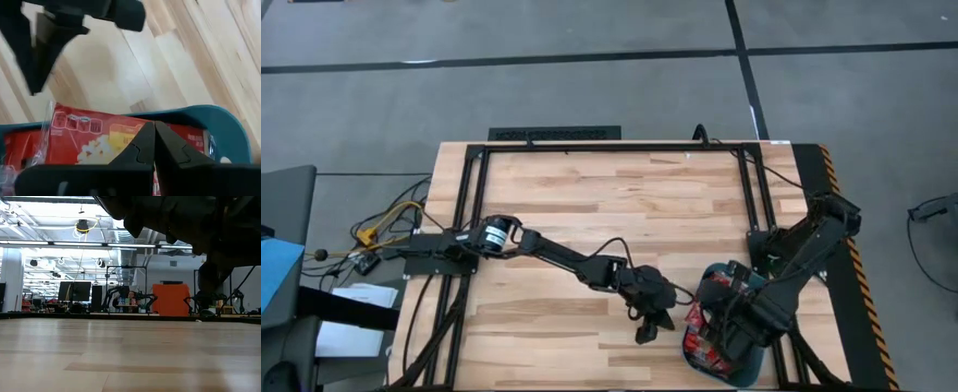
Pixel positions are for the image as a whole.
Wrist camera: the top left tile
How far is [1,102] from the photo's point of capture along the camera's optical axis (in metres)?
0.205

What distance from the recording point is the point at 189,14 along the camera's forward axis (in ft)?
0.847

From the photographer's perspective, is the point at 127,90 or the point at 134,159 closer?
the point at 134,159

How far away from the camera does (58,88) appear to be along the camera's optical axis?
21.4 cm

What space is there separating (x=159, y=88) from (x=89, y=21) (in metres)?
0.129

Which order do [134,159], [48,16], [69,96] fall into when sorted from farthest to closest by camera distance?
[69,96], [48,16], [134,159]

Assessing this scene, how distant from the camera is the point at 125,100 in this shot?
0.733 ft

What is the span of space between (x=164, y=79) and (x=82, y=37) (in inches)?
4.78

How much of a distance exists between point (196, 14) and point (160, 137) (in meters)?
0.244

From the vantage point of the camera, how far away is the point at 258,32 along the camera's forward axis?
266 mm

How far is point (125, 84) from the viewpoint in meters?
0.227

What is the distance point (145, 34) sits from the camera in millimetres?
244

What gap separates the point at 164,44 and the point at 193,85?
6.9 centimetres

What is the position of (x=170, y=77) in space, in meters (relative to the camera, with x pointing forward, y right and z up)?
(0.238, 0.055, 0.028)

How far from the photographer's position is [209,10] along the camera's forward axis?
26.4cm

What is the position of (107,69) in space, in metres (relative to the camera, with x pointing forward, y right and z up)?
(0.227, -0.030, 0.036)

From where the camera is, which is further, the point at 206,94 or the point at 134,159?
the point at 206,94
